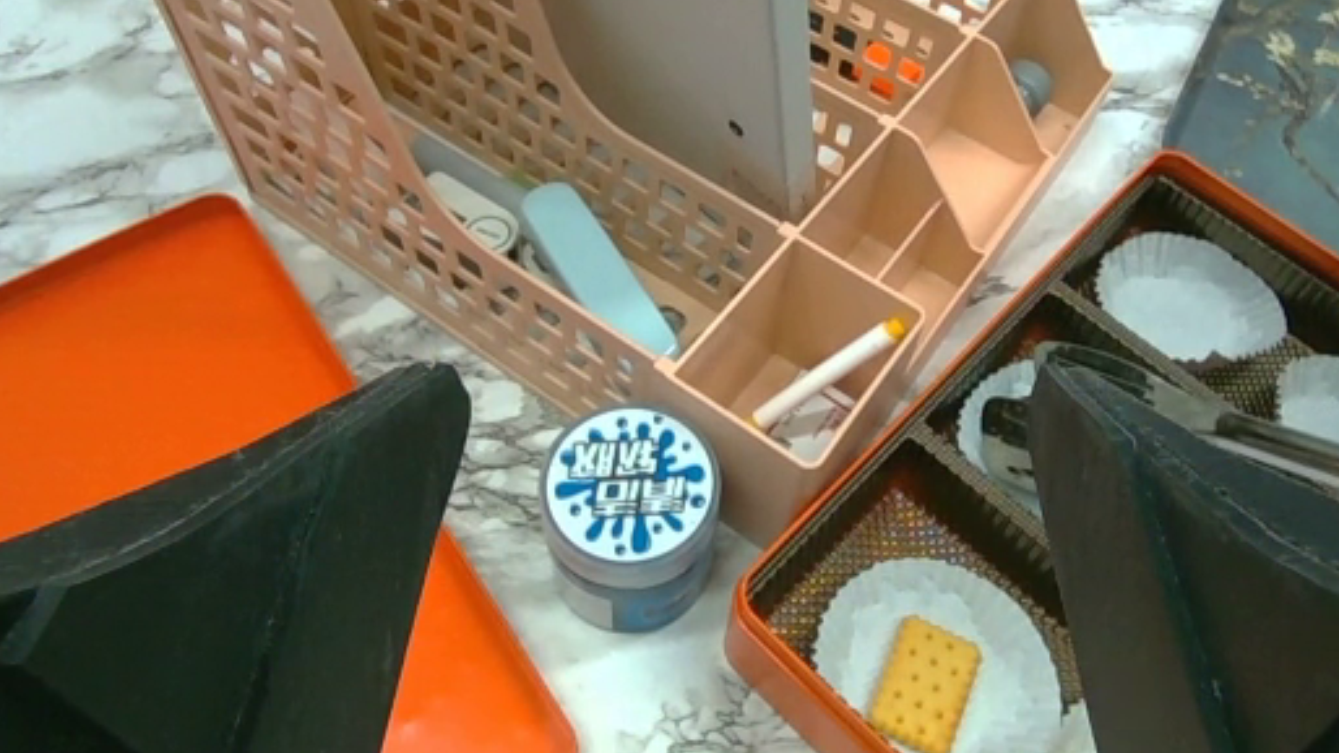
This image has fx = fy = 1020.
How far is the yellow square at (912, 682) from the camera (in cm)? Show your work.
Physical span ~ 3.4 cm
Endpoints: (882, 672), (968, 702)
Apparent span = sqrt((968 - 882)**2 + (702 - 672)**2) = 91 px
Depth = focal length * physical span / apparent span = 1020 * 3.4 / 91 = 38.1 cm
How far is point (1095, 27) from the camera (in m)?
0.653
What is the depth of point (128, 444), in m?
0.415
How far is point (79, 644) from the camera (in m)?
0.070
